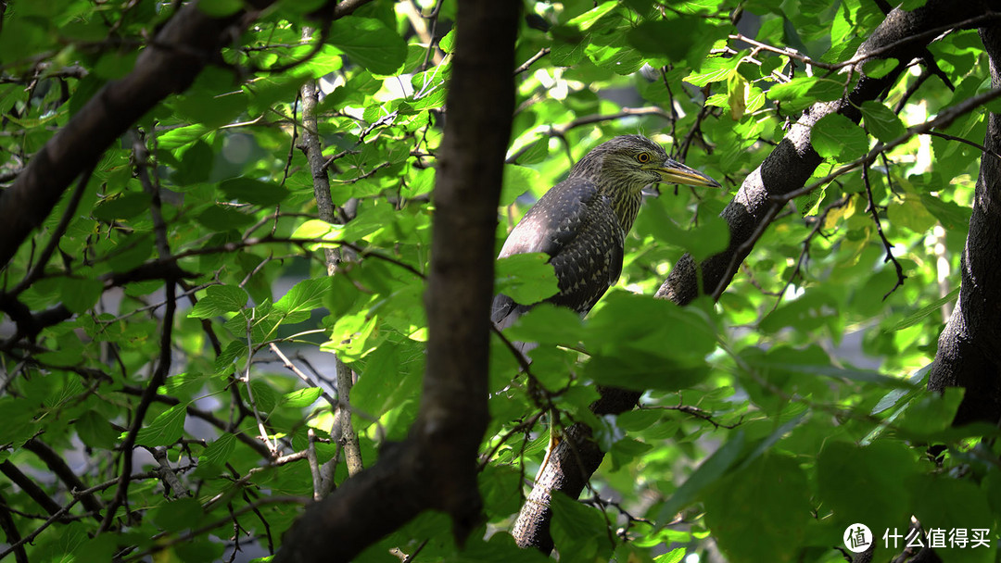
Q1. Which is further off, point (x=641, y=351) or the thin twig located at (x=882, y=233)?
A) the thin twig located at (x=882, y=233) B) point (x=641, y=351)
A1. A) the thin twig located at (x=882, y=233)

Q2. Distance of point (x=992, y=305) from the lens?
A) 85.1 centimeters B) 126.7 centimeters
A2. A) 85.1 centimeters

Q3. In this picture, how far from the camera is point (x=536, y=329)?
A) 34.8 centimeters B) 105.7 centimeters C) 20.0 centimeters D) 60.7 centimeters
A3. D) 60.7 centimeters

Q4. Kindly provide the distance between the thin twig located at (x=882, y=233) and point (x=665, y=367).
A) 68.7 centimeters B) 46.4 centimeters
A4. B) 46.4 centimeters

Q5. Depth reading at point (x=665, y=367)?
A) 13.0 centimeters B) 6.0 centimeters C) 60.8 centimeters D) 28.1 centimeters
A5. C) 60.8 centimeters

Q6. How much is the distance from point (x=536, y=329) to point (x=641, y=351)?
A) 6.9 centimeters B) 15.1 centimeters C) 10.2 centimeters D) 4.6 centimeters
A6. A) 6.9 centimeters

